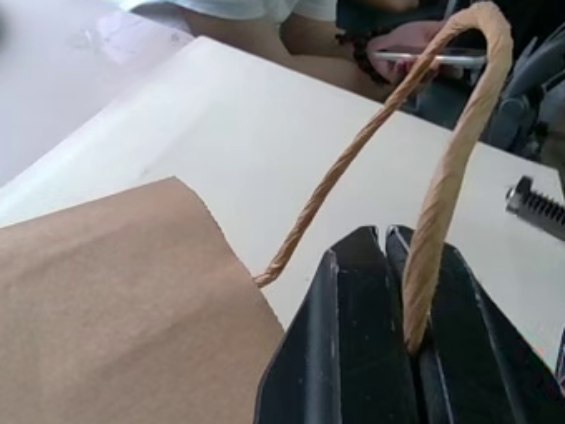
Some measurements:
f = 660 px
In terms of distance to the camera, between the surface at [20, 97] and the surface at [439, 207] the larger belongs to the surface at [20, 97].
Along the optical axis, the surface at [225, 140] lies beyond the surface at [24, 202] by 11 cm.
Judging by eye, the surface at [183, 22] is 79 cm from the camera.
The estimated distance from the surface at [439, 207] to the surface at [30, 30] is 55 cm.
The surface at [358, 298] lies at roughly 7 cm from the camera.
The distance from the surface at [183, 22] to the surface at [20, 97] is 36 cm.
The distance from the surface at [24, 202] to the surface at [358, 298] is 35 cm.
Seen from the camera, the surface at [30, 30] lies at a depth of 56 cm.
